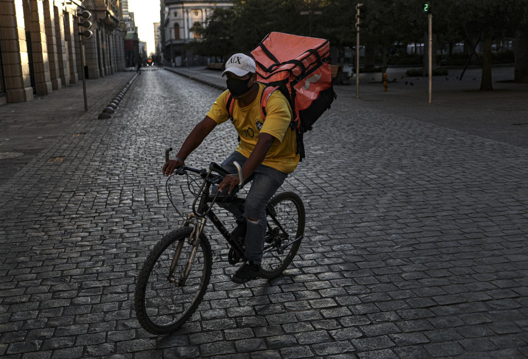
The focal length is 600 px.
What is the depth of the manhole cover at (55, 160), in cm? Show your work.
Edges: (48, 160), (64, 158)
Real size ≈ 28.8 cm
Apparent size = √((64 - 48)² + (160 - 158)²) = 16 px
Distance = focal length · real size / apparent size = 600 · 28.8 / 16 = 1080.0 cm
